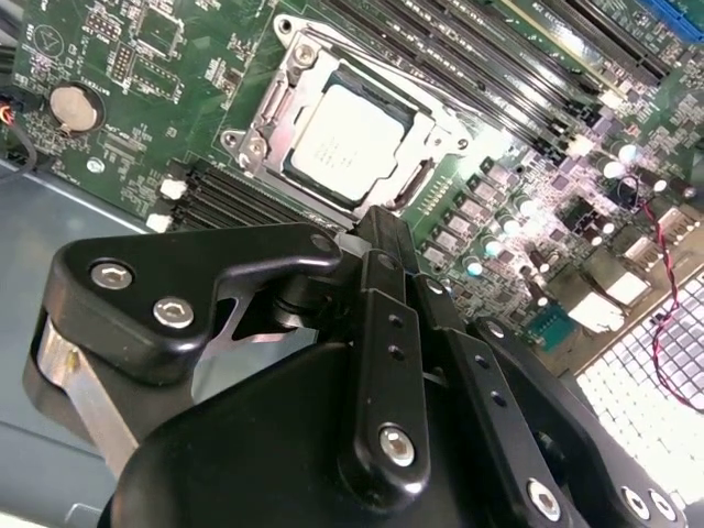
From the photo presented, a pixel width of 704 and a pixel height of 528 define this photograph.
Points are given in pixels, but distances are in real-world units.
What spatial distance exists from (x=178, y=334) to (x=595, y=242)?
0.21m

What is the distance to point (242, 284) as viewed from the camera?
9.3 centimetres

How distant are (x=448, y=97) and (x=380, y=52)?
36 millimetres

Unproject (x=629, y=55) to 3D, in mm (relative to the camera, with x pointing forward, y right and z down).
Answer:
(177, 115, -85)

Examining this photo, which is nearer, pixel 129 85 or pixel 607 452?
pixel 607 452

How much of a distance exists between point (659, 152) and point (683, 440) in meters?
0.13

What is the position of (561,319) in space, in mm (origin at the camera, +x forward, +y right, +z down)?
(245, 119, 33)

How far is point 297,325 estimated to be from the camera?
0.364 feet

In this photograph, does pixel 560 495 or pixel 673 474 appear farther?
pixel 673 474

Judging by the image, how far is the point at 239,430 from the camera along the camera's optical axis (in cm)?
6.1

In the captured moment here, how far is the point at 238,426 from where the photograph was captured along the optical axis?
0.06m

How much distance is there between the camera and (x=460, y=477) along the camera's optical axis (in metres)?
0.07

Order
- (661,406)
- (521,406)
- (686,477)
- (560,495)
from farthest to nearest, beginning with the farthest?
(661,406) > (686,477) > (521,406) > (560,495)

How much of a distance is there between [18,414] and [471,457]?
33.4cm

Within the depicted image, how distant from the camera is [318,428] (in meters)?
0.07

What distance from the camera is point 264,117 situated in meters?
0.19

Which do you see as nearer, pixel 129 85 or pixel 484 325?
pixel 484 325

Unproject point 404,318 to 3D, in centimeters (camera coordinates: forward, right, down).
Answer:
(9.5, 1.2, 1.2)

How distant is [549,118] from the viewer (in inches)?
7.66

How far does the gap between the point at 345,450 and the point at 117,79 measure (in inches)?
7.83

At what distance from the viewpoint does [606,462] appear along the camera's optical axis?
82 millimetres

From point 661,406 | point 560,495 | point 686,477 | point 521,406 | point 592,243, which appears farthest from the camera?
point 592,243

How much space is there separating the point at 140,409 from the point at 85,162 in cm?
19.0
